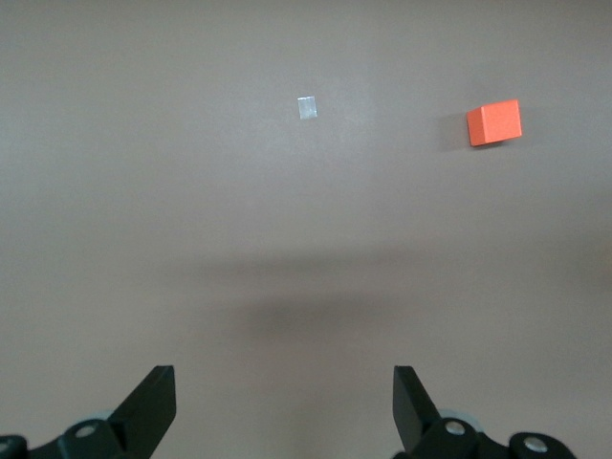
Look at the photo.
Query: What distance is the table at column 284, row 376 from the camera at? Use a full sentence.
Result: The table at column 284, row 376 lies at roughly 0.588 m from the camera.
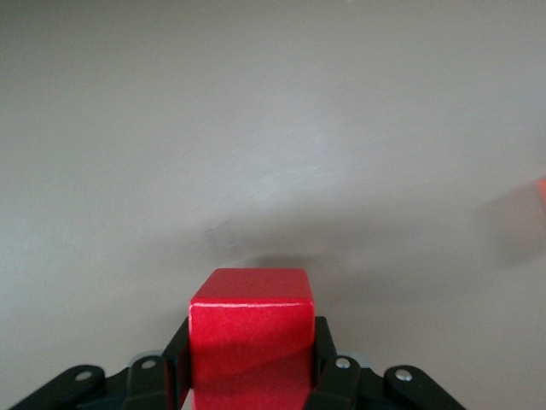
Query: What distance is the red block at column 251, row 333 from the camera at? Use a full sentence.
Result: The red block at column 251, row 333 lies at roughly 0.128 m from the camera.
